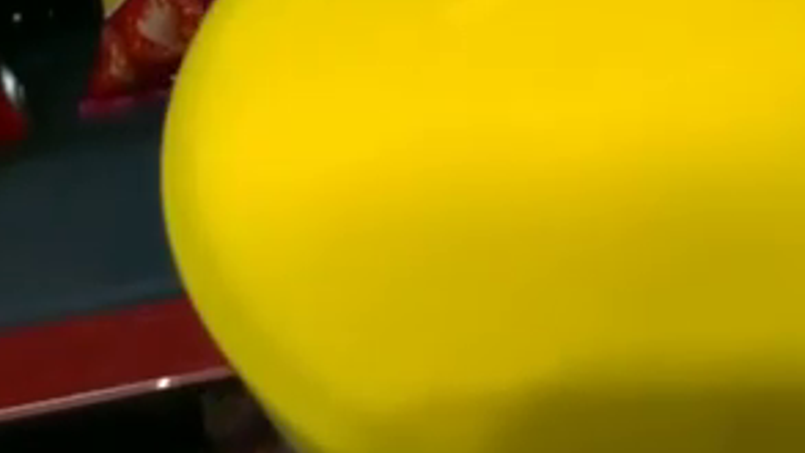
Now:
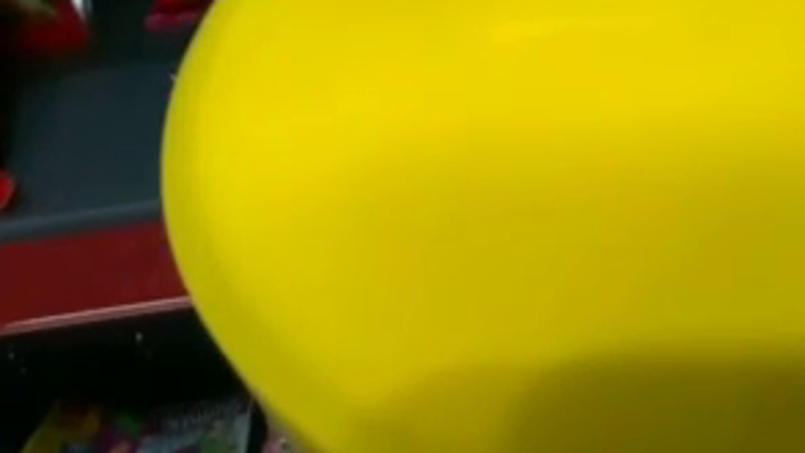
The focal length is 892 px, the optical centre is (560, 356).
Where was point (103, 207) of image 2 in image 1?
[47, 299]
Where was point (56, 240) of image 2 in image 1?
out of view
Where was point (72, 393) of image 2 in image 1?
out of view
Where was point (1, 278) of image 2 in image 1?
out of view
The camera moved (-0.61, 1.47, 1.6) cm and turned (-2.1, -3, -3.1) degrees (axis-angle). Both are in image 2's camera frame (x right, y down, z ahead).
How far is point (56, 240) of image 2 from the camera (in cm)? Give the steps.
Same point in image 1: out of view, so can't triangulate
Depth ≈ 38.4 cm
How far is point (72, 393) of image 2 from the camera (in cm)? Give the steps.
Same point in image 1: out of view, so can't triangulate
Depth ≈ 84.6 cm
